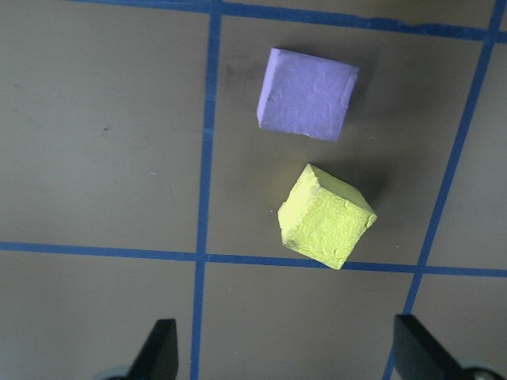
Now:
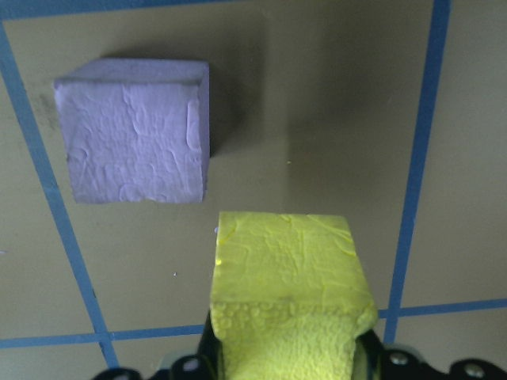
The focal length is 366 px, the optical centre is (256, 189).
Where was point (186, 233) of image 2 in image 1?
[288, 180]
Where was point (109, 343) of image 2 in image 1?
[203, 263]
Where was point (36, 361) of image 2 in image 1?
[141, 271]
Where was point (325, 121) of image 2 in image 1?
[402, 114]
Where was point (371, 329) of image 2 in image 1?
on the gripper
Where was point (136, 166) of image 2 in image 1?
[307, 110]
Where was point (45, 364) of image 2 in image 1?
[147, 275]
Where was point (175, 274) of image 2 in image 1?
[271, 211]
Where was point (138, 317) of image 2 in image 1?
[232, 244]
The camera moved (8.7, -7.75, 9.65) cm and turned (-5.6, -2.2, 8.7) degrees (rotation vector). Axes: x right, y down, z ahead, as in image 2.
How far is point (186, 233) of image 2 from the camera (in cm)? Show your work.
Same point in image 1: (288, 180)
Lens distortion: small
With the camera's turn undone = (288, 180) rotated by (5.6, 2.2, -8.7) degrees = (298, 138)
Disparity in x = 298 - 186 = 112 px
Pixels from centre = 298 - 256 = 42 px
Depth = (focal length * move right - pixels from centre * move ahead) / disparity = (366 * 8.7 - 42 * 9.65) / 112 = (3184.2 - 405.3) / 112 = 2778.9 / 112 = 24.8 cm
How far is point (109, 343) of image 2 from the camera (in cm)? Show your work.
Same point in image 1: (203, 263)
Lens distortion: small
With the camera's turn undone = (203, 263) rotated by (5.6, 2.2, -8.7) degrees = (227, 232)
Disparity in x = 227 - 109 = 118 px
Pixels from centre = 227 - 256 = -29 px
Depth = (focal length * move right - pixels from centre * move ahead) / disparity = (366 * 8.7 - (-29) * 9.65) / 118 = (3184.2 - (-279.85)) / 118 = 3464.05 / 118 = 29.4 cm
